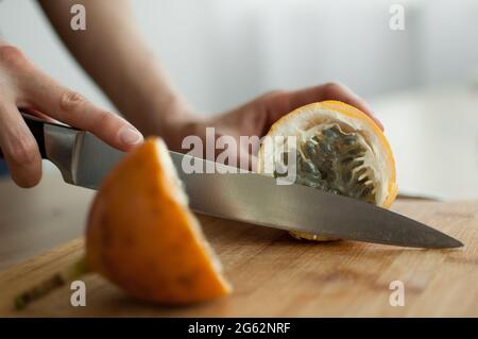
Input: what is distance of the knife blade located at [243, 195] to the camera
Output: About 0.52 m
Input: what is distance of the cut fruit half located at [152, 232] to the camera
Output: About 0.42 m
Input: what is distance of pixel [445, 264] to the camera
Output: About 0.49 m
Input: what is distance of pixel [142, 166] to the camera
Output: About 0.42 m
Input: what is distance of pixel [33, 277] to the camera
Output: About 0.50 m
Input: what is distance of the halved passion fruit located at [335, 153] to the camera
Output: About 0.54 m
